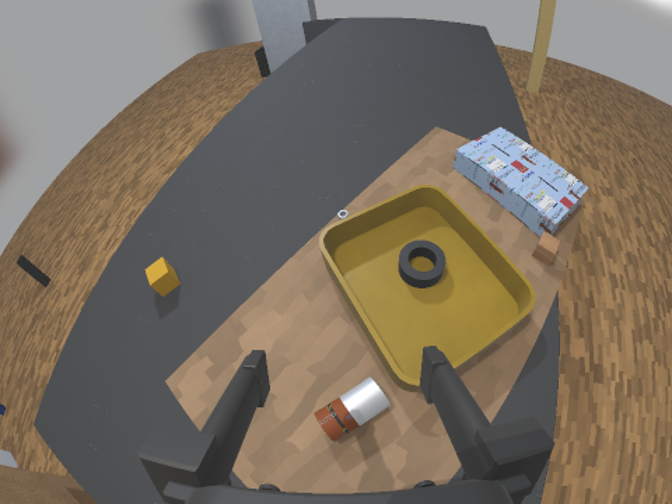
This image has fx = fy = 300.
How far back from the lens is the book seen at <520, 179>?
36 cm
How far does the block seen at <163, 276> sit from the tray seen at <433, 311>?
33 cm
Measure the battery seen at <352, 409> to the spot at pixel <464, 59>, straight line.
91 cm
What's the depth of the battery seen at <352, 409> in this frame?
23 cm
